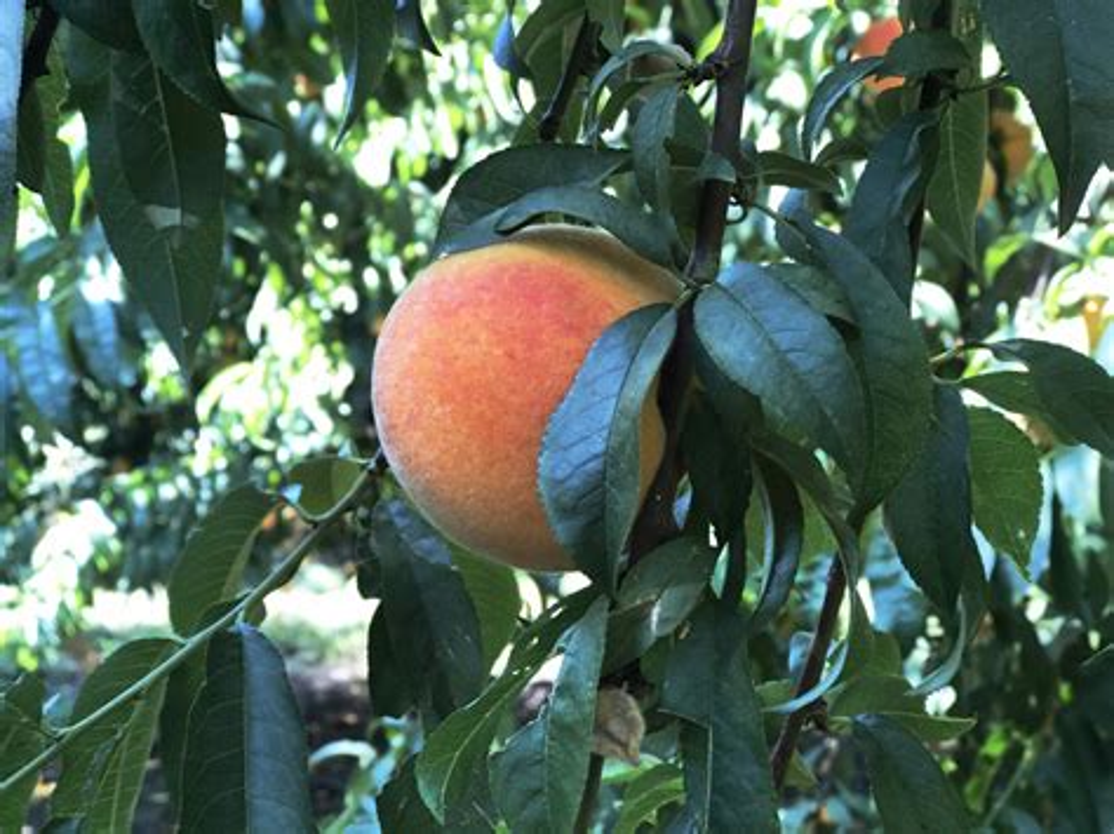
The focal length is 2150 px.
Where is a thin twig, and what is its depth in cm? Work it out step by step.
Position in the image: (809, 670)
Opposite edges: (776, 785), (842, 562)
Size in pixels = √((842 - 776)² + (785 - 562)²) = 233 px
Actual size ≈ 5.7 cm
Distance = focal length × actual size / size in pixels = 2150 × 5.7 / 233 = 52.6 cm
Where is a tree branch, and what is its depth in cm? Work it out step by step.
Position in the image: (569, 78)
Opposite edges: (544, 139), (591, 19)
Size in pixels = √((591 - 544)² + (139 - 19)²) = 129 px
Actual size ≈ 3.5 cm
Distance = focal length × actual size / size in pixels = 2150 × 3.5 / 129 = 58.3 cm
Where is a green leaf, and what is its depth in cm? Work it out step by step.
Position in the image: (139, 224)
Opposite edges: (71, 36), (186, 370)
Size in pixels = √((186 - 71)² + (370 - 36)²) = 353 px
Actual size ≈ 8.6 cm
Distance = focal length × actual size / size in pixels = 2150 × 8.6 / 353 = 52.4 cm
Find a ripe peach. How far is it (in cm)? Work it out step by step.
Position in the image: (501, 379)
Opposite edges: (440, 529), (565, 226)
Size in pixels = √((565 - 440)² + (529 - 226)²) = 328 px
Actual size ≈ 7.3 cm
Distance = focal length × actual size / size in pixels = 2150 × 7.3 / 328 = 47.9 cm
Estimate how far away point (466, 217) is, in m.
0.493
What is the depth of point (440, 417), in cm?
47.8
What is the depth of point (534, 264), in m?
0.479
